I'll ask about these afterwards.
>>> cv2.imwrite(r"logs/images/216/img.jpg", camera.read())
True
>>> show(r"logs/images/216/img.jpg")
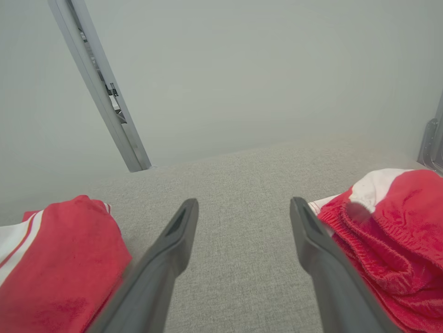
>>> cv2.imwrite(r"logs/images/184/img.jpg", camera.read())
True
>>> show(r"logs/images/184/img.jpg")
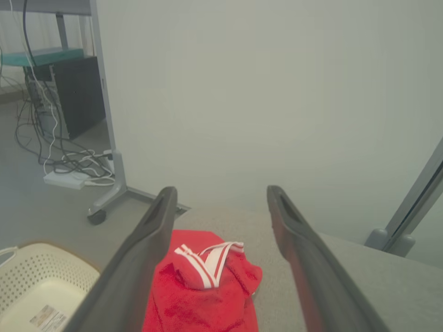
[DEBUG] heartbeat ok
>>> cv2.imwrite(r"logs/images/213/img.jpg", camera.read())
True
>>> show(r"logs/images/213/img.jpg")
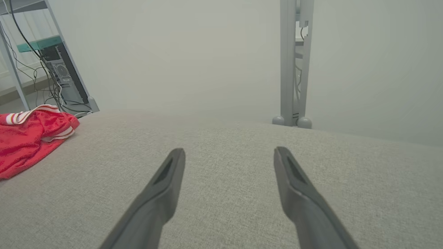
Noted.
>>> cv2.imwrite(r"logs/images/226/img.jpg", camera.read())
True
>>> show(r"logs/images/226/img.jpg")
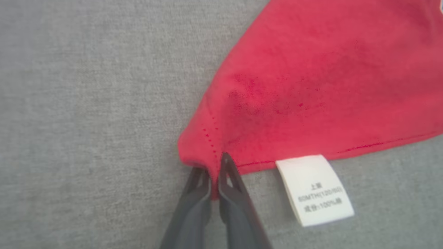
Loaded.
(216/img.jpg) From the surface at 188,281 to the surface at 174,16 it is 23.7in.
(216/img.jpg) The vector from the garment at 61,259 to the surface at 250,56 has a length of 23.8in.
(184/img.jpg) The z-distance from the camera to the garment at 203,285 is 9.3in.
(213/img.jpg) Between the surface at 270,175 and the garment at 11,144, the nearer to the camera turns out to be the surface at 270,175.
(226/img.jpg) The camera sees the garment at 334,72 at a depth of 4.7in.
